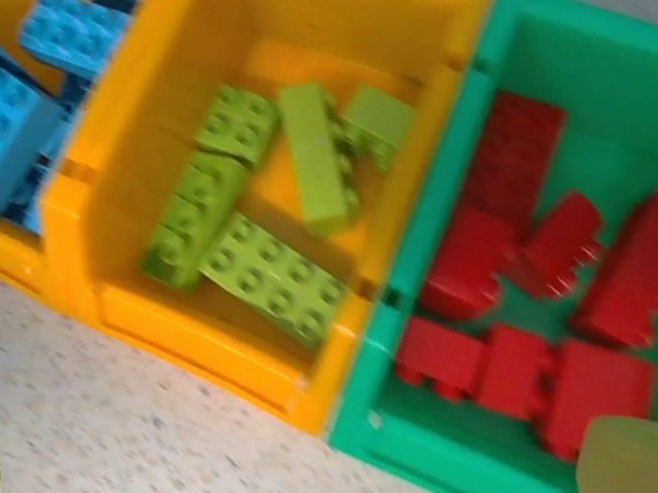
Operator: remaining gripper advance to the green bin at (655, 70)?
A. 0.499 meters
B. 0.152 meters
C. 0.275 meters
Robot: B
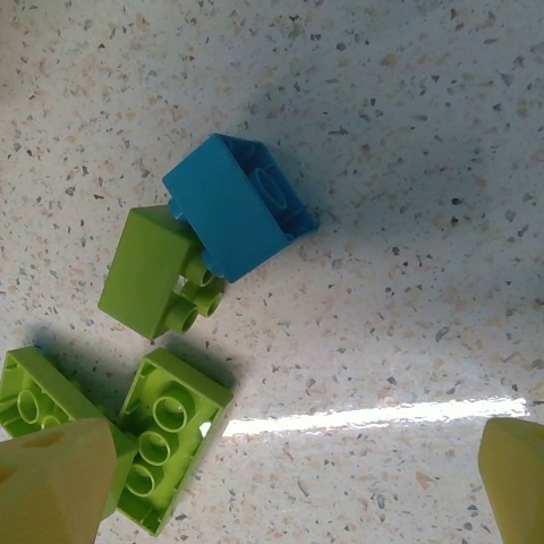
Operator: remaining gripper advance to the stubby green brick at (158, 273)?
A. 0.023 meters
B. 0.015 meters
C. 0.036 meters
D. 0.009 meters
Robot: C
